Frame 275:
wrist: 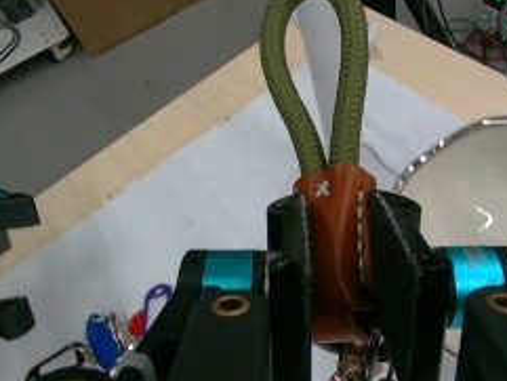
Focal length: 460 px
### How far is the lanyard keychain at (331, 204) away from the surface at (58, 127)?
1594 millimeters.

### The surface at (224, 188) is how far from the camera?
388 millimeters.

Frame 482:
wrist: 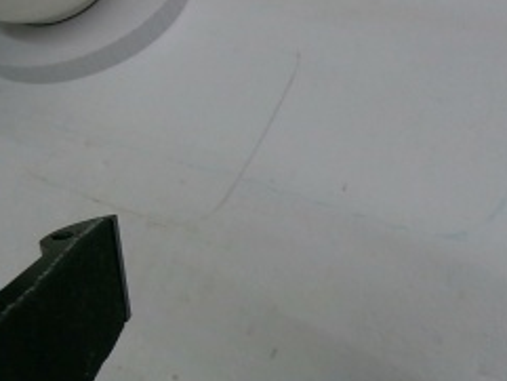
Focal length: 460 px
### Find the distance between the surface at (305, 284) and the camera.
208 millimeters.

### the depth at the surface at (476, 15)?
271 millimeters.

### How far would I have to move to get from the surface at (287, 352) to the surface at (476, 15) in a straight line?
227 millimeters.

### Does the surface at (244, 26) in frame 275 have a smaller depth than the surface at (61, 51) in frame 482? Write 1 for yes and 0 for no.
0

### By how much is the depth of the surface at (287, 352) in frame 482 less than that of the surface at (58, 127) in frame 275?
1345 millimeters.

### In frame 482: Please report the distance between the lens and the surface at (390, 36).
276 millimeters.

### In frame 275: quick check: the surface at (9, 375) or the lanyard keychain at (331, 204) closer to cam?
The lanyard keychain at (331, 204).

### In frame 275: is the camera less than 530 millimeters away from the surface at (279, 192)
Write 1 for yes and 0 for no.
1

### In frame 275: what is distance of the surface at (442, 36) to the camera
1221 millimeters.

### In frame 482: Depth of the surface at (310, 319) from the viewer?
199 millimeters.

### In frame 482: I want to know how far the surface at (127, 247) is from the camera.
239 millimeters.

